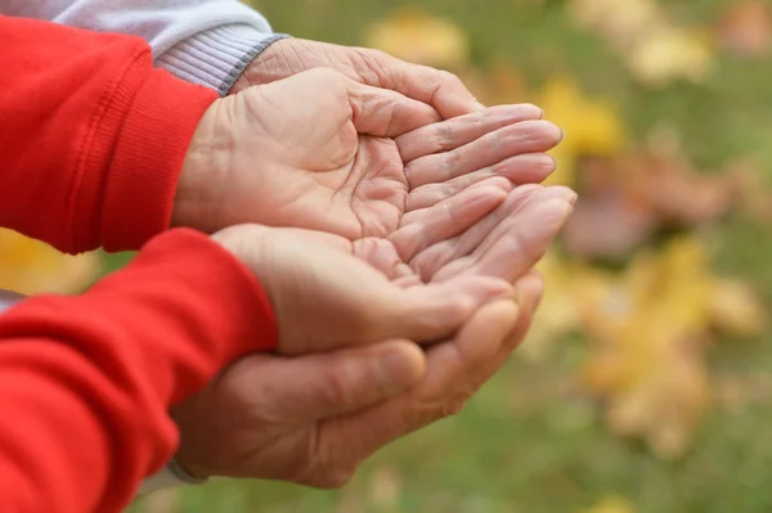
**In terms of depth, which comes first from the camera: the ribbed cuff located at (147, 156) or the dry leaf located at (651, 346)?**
The ribbed cuff

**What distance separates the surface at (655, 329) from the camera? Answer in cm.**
About 102.2 centimetres

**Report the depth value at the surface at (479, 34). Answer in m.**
About 1.256 metres

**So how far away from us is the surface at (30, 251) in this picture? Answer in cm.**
About 99.1 centimetres

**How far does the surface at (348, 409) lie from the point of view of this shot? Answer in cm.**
About 65.7 centimetres

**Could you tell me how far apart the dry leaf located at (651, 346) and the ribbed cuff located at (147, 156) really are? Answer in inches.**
About 16.9 inches

